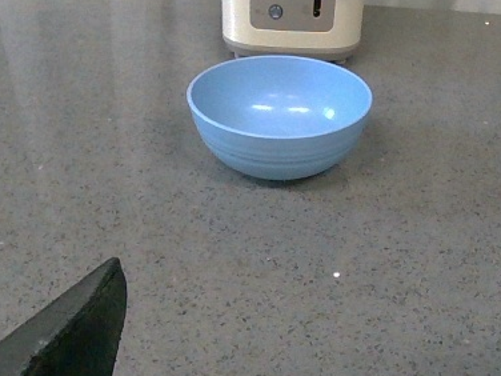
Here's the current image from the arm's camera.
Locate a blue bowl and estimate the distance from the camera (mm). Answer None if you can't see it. (280, 116), 449 mm
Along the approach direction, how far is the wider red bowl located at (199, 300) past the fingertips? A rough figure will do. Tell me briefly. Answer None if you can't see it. None
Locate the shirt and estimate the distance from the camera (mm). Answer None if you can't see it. None
